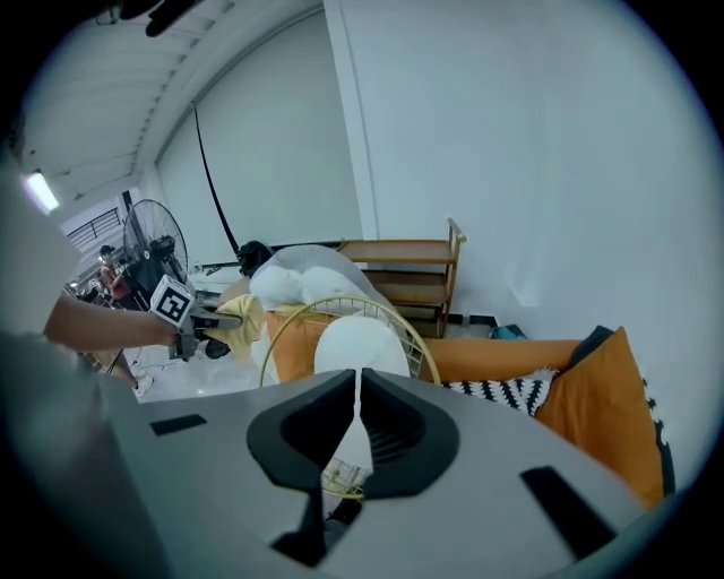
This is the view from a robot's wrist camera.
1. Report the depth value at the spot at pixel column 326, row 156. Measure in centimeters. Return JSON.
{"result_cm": 103.9}
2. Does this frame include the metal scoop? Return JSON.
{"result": false}
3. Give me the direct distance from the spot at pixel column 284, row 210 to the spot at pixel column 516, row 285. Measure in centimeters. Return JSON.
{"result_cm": 191.9}
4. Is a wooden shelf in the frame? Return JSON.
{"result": true}
